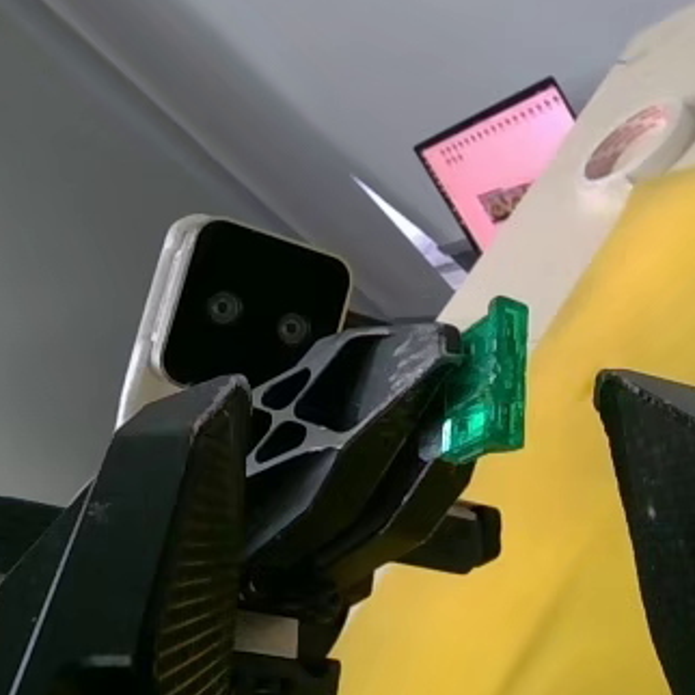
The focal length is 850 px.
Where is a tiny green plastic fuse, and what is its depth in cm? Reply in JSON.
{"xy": [484, 385], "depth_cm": 9.8}
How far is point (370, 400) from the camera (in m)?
0.115
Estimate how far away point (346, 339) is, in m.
0.124
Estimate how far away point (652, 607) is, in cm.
9.6
